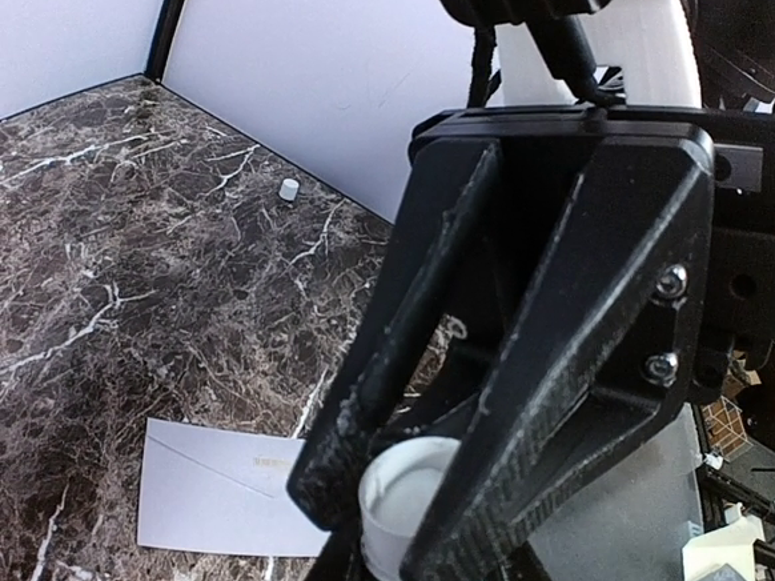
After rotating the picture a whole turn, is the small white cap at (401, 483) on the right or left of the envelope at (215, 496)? right
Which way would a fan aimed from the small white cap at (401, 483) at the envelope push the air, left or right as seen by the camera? left
